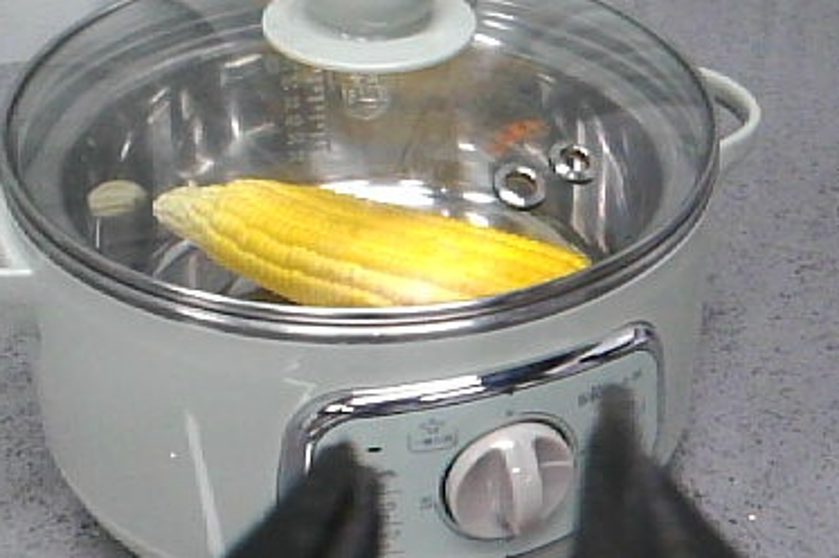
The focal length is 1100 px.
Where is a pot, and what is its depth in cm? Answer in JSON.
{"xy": [372, 66], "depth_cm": 33.7}
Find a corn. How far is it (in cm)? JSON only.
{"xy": [322, 246], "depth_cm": 39.7}
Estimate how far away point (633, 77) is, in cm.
41.9
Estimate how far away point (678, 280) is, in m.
0.339
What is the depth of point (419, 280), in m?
0.382
